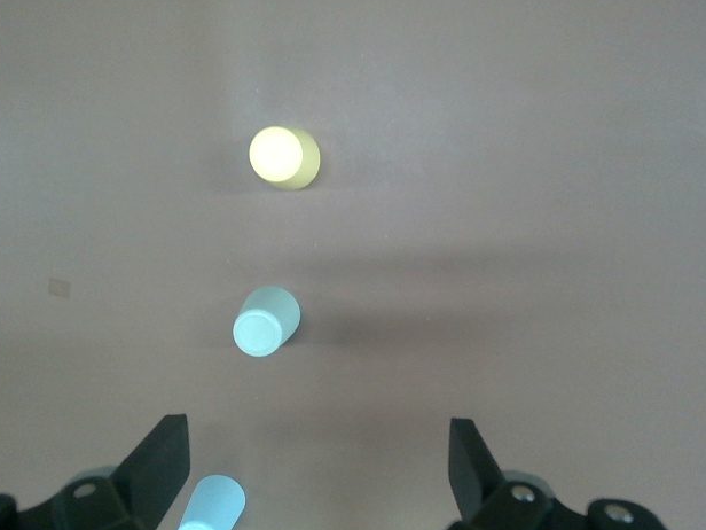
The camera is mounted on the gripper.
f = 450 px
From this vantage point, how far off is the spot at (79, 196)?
It's about 0.565 m away.
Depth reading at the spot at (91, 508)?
The spot at (91, 508) sits about 0.104 m away.
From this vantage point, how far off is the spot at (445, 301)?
0.564 m or so.
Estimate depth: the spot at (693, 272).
I'd say 0.542 m.
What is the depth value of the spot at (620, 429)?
Maybe 0.581 m.
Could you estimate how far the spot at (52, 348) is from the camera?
It's 0.604 m away.
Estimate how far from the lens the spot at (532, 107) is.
It's about 0.520 m away.
